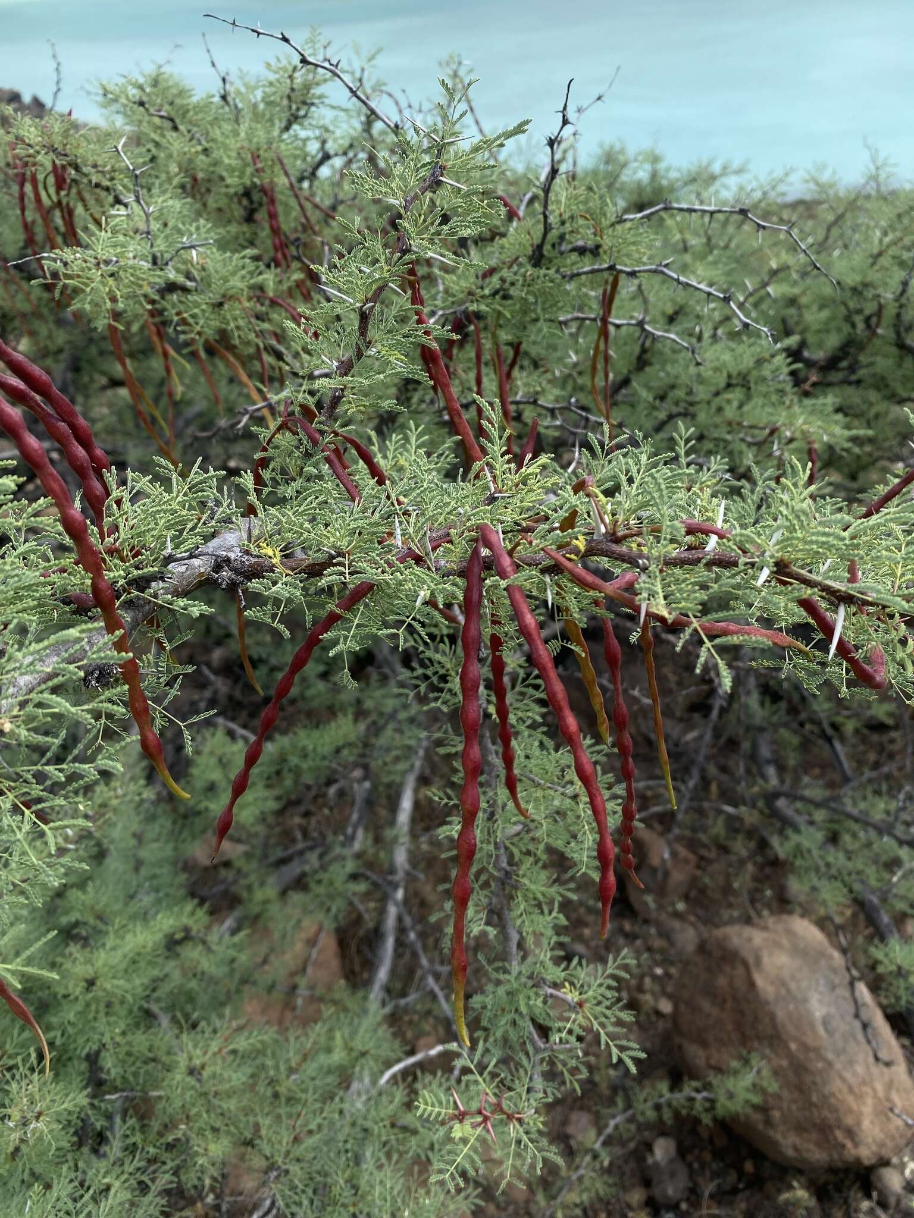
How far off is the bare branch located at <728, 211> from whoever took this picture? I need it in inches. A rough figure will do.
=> roughly 17 inches
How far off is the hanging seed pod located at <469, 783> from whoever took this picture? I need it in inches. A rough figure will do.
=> roughly 10 inches
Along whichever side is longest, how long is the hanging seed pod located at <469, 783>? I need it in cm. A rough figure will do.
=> roughly 14 centimetres
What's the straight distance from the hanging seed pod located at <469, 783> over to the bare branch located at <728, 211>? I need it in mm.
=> roughly 321 millimetres
